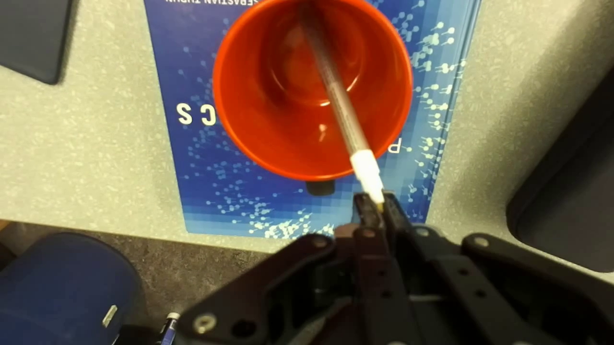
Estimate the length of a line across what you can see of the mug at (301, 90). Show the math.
True size ≈ 8.7 cm
Opposite edges: (213, 90), (412, 90)
Size in the image = 412 - 213 = 199 px
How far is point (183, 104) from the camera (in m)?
0.254
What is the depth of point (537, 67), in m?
0.262
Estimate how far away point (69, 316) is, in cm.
124.5
